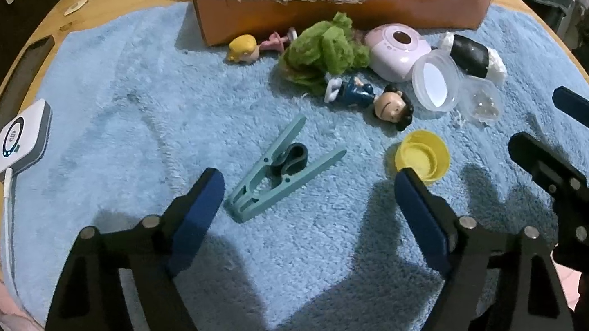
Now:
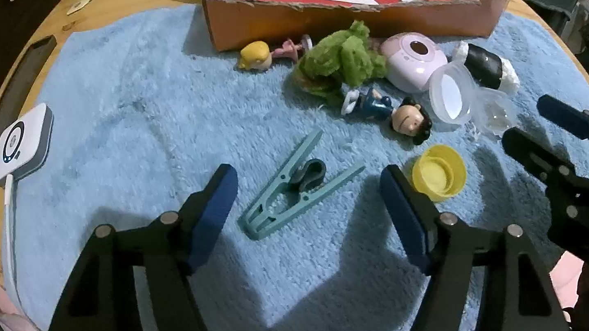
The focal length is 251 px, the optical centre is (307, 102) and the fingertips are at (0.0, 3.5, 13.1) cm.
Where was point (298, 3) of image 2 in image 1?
out of view
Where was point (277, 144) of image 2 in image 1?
[263, 131]
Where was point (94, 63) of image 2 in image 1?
[91, 62]
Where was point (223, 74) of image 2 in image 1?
[213, 67]
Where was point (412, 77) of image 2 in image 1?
[396, 65]
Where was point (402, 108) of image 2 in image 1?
[384, 95]
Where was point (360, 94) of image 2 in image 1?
[342, 82]
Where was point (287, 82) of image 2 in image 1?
[274, 73]
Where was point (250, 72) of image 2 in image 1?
[238, 65]
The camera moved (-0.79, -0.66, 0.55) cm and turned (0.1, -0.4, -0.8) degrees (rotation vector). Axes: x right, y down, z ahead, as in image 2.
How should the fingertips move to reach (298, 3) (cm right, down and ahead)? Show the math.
In image 1: out of view, so can't triangulate
Depth ≈ 14.1 cm
Right of the camera ≈ -0.5 cm
Down from the camera ≈ -5.9 cm
From the fingertips = (right, down, depth) - fingertips = (-0.5, -5.9, 14.1) - (0.0, 3.5, 13.1) = (-0.5, -9.4, 1.0) cm
Between the fingers? no
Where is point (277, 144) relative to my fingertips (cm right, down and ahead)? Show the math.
In image 1: (263, 131)
Lens distortion: small
Without the rotation = (263, 131) rotated by (-0.1, 0.4, 0.8) degrees = (264, 131)
Shift in x = 264 - 277 = -13 px
Pixels from centre = 264 - 307 = -43 px
Depth = (focal length * move right - pixels from centre * move ahead) / shift = (251 * (-0.79) - (-43) * 0.55) / (-13) = (-198.29 - (-23.65)) / (-13) = -174.64 / (-13) = 13.4 cm
Right of the camera = (x - centre x) * depth / focal length = (277 - 307) * 13.4 / 251 = -1.6 cm
Down from the camera = (y - centre y) * depth / focal length = (144 - 102) * 13.4 / 251 = 2.2 cm
From the fingertips = (right, down, depth) - fingertips = (-1.6, 2.2, 13.4) - (0.0, 3.5, 13.1) = (-1.6, -1.3, 0.3) cm
Between the fingers? maybe
